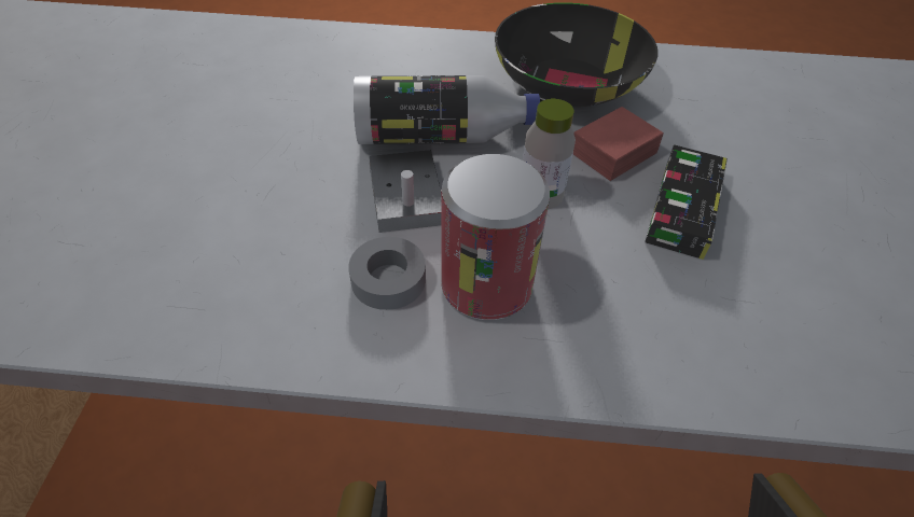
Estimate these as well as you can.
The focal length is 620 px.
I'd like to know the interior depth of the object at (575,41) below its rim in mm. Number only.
48
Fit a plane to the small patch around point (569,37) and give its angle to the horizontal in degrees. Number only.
44
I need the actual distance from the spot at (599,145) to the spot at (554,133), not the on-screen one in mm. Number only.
95
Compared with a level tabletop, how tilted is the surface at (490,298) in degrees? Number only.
90
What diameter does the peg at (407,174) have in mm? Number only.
10
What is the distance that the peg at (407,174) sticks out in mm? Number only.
33
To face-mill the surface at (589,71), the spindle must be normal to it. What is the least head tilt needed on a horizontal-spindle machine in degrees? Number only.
90
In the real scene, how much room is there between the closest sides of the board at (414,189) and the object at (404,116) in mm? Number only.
11
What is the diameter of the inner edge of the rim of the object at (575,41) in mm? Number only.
167
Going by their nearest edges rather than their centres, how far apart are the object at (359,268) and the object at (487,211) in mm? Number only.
13
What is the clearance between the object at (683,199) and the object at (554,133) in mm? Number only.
80
